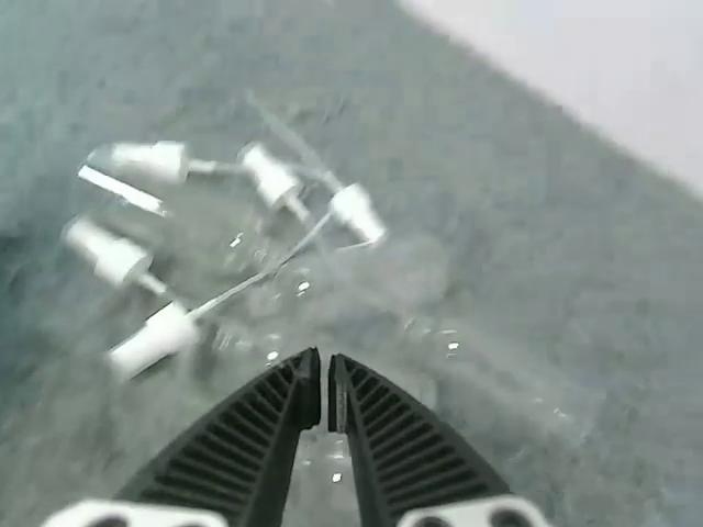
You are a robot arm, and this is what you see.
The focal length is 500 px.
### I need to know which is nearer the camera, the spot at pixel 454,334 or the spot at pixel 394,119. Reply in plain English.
Looks like the spot at pixel 454,334.

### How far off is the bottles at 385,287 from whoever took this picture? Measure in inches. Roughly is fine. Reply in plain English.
It's 11 inches away.

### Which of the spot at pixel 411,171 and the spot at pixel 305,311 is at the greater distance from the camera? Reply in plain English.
The spot at pixel 411,171, I'd say.

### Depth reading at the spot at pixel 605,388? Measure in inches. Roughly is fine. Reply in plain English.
Somewhere near 12 inches.

